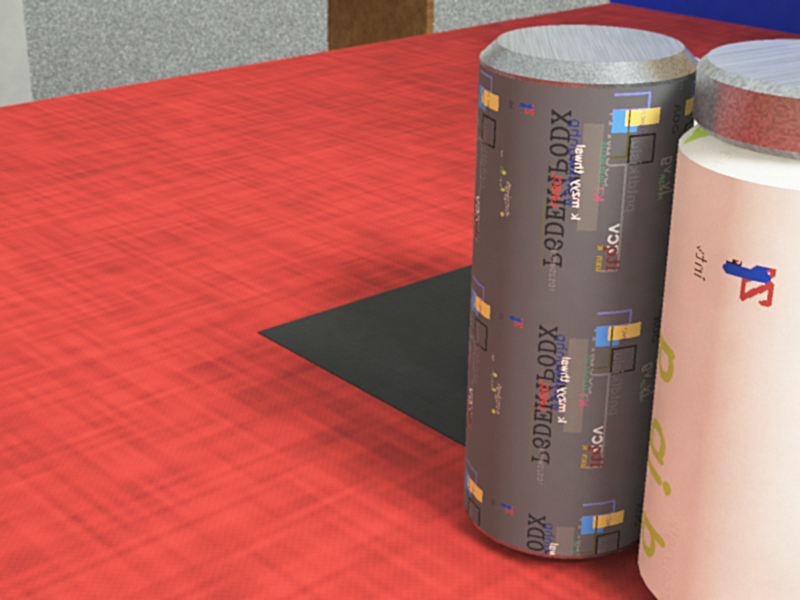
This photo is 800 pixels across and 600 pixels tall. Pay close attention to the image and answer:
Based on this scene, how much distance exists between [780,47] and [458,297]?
235mm

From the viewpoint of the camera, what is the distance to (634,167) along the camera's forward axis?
0.298 metres

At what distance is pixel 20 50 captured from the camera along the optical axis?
3142 millimetres

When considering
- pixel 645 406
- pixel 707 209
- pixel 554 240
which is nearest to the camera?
pixel 707 209

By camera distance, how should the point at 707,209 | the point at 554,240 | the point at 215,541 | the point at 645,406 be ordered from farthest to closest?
the point at 215,541, the point at 645,406, the point at 554,240, the point at 707,209

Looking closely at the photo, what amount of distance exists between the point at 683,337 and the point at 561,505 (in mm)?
64

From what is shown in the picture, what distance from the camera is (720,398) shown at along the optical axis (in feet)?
0.939

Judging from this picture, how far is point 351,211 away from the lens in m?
0.611

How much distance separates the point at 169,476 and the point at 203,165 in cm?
32.1

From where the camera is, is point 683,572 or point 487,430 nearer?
point 683,572

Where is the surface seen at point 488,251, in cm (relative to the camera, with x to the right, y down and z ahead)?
(2.2, -1.2, 32.0)

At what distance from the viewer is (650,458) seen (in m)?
0.318

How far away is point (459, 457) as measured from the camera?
0.396 metres

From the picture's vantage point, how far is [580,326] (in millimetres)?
312

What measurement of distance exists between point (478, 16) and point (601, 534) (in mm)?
4276

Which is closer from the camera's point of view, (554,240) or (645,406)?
(554,240)

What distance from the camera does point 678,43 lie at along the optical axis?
31.2 cm

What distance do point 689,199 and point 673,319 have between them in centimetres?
2.9

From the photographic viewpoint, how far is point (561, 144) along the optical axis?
0.296 metres

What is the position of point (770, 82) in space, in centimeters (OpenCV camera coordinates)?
(7.5, -4.4, 26.2)

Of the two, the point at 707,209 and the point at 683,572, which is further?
the point at 683,572

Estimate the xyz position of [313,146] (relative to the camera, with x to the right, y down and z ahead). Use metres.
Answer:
(-0.048, -0.085, 0.714)

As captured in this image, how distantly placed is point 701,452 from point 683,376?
1.8 centimetres
